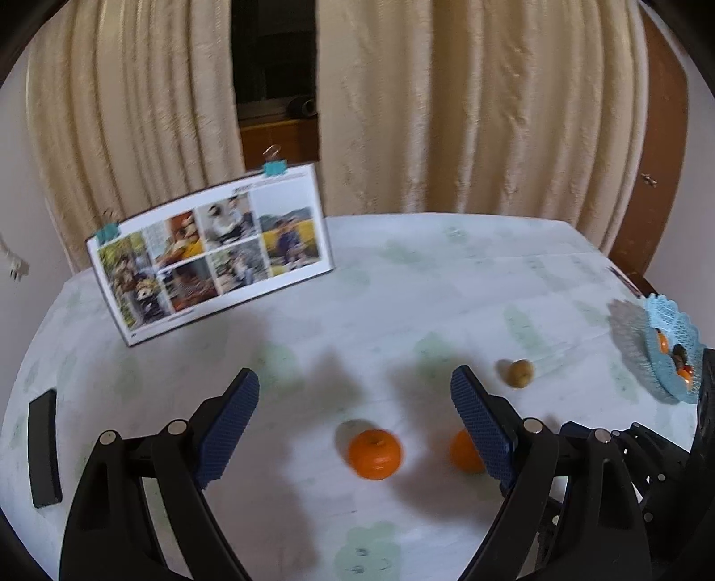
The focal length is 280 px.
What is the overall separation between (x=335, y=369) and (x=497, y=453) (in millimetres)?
196

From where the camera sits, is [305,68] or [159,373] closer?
[159,373]

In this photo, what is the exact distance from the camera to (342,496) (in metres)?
0.16

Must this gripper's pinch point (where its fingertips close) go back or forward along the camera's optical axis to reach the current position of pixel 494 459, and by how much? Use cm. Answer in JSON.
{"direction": "back", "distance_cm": 6.3}

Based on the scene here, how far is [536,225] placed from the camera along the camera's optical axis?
1.584 ft

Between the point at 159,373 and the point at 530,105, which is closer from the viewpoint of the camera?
the point at 159,373

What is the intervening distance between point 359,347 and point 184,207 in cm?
24.3

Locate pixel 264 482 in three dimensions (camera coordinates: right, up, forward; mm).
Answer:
(-69, -144, 167)

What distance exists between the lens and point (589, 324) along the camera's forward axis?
281mm

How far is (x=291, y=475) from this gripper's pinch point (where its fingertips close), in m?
0.12

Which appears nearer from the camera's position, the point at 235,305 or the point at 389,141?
the point at 235,305

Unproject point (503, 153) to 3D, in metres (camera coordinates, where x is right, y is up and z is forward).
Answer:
(0.393, 0.375, 0.579)

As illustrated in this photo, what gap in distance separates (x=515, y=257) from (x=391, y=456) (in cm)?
37.7

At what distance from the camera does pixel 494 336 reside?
0.908 feet

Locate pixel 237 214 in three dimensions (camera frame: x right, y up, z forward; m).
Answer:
(-0.133, 0.091, 0.283)

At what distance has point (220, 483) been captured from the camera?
161mm

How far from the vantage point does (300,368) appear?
25.2 centimetres

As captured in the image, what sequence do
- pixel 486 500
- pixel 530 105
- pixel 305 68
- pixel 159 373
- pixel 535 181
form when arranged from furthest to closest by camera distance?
pixel 535 181 > pixel 305 68 > pixel 530 105 > pixel 159 373 > pixel 486 500

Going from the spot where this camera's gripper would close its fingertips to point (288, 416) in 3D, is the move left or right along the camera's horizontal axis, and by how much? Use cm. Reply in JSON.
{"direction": "left", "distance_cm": 5.7}

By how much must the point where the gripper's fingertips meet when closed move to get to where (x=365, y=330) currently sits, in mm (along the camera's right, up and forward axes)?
(12, -3, 158)

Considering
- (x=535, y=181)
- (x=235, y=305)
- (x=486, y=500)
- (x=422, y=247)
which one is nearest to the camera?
(x=486, y=500)

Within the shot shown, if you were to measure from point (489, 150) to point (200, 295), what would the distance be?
74.4 centimetres

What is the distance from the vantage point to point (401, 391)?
0.23 metres

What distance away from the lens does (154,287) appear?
10.14 inches

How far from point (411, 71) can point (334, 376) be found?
56.2cm

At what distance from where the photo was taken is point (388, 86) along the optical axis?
458 mm

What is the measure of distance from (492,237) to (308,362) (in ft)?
1.25
